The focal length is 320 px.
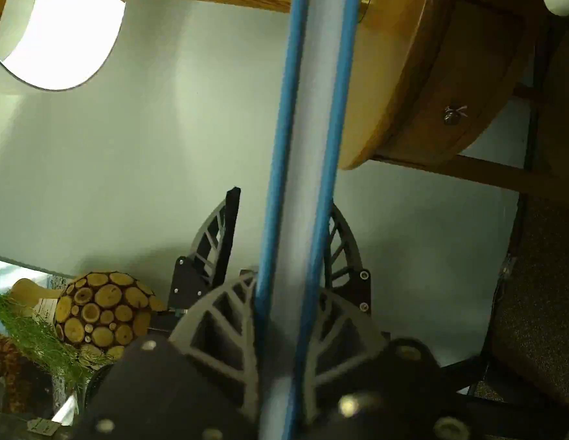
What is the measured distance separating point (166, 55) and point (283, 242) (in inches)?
32.39

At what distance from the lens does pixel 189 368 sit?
0.233 ft

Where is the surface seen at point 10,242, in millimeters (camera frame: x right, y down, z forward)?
(-774, 71, 780)

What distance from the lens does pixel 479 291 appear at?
0.890m

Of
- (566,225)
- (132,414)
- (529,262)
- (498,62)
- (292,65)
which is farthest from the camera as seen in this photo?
(529,262)

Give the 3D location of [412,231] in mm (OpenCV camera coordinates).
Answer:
(347, 32, 851)

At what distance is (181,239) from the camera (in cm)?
80.3

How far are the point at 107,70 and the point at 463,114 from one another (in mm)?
821

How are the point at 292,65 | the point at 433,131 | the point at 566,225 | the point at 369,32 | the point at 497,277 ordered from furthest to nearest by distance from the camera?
1. the point at 497,277
2. the point at 566,225
3. the point at 369,32
4. the point at 433,131
5. the point at 292,65

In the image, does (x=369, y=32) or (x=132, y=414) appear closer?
(x=132, y=414)

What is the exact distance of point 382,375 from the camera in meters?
0.071

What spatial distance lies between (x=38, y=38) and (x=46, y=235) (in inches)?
19.73

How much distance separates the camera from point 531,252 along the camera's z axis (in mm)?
795

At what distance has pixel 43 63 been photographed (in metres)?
0.511

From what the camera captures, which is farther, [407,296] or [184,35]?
[407,296]

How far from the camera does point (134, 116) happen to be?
0.758 meters

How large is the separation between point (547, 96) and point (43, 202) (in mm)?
1298

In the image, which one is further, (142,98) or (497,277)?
(497,277)

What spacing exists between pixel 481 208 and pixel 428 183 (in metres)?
0.181

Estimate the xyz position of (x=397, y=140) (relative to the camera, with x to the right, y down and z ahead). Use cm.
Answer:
(13.6, -9.5, 36.9)

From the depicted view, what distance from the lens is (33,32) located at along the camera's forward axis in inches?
23.00

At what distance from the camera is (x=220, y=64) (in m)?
0.753

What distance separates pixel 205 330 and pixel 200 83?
785 millimetres
